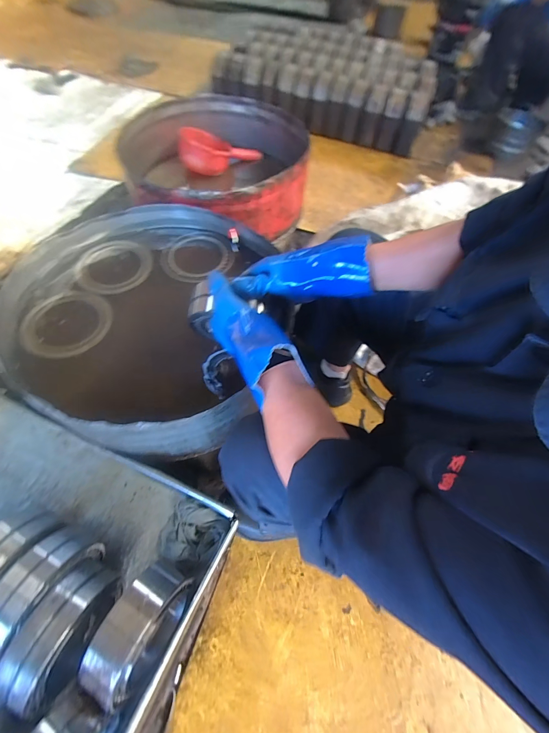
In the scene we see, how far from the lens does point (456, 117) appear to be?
5.339 ft

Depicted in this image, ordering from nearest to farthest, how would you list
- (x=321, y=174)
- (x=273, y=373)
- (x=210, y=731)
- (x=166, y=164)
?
(x=273, y=373)
(x=210, y=731)
(x=166, y=164)
(x=321, y=174)

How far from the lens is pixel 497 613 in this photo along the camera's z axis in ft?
0.483

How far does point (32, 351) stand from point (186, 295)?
310mm

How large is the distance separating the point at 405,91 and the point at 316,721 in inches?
84.77

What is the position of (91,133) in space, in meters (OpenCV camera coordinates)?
(-1.018, -1.292, 1.706)

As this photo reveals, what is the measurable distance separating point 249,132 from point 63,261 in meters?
0.776

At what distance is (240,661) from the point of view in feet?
1.987

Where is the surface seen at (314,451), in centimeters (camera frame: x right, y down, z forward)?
(3.8, 8.2, 29.4)

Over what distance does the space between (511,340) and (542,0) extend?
215.5 cm

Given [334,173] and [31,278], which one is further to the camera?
[334,173]

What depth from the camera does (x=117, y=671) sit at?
0.400 metres

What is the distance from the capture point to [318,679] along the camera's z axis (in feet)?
1.964

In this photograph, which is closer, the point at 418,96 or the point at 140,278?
the point at 140,278

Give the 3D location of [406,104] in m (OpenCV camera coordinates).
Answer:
(0.596, -1.178, 1.381)

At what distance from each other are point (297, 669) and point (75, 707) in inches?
15.50

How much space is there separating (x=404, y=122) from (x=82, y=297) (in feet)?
5.238

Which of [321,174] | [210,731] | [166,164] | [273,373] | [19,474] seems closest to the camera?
[273,373]

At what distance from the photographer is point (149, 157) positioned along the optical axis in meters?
0.997

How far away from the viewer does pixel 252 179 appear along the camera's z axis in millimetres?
1130

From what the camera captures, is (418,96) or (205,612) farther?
(418,96)

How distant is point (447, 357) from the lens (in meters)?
0.304

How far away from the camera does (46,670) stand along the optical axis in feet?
1.353
